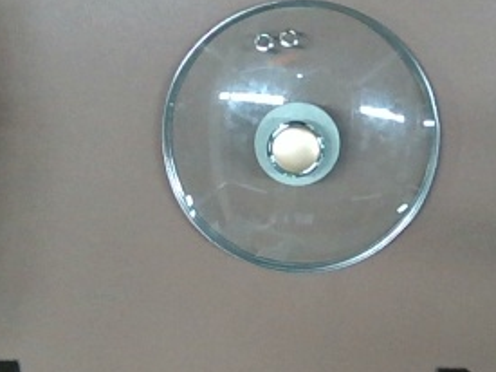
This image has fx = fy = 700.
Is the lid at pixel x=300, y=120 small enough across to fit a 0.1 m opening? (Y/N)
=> N
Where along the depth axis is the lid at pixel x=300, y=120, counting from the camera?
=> Roughly 56.9 cm from the viewpoint.
